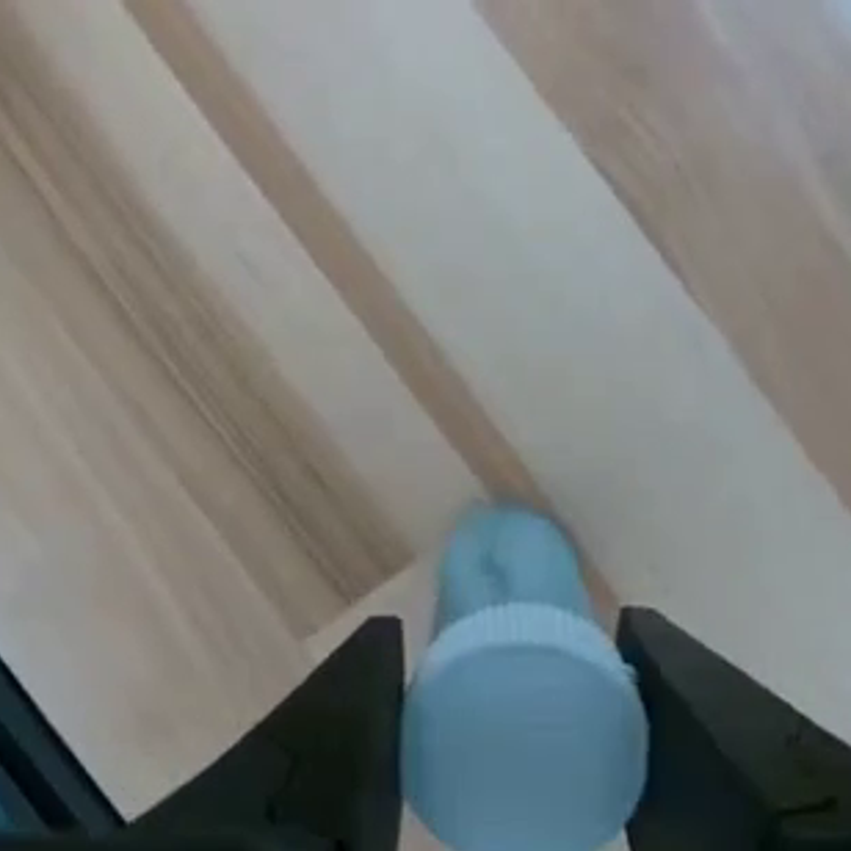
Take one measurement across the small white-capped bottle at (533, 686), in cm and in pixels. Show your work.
True size ≈ 2.1 cm
Edges: (413, 686), (636, 686)
Apparent size = 636 − 413 = 223 px
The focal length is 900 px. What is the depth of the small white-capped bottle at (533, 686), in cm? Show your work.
Depth = focal length × true size ÷ apparent size = 900 × 2.1 ÷ 223 = 8.5 cm
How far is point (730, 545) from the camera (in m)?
0.141
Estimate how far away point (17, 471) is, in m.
0.166
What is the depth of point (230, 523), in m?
0.159
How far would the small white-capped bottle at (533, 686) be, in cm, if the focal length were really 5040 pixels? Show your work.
Depth = focal length × true size ÷ apparent size = 5040 × 2.1 ÷ 223 = 47.5 cm
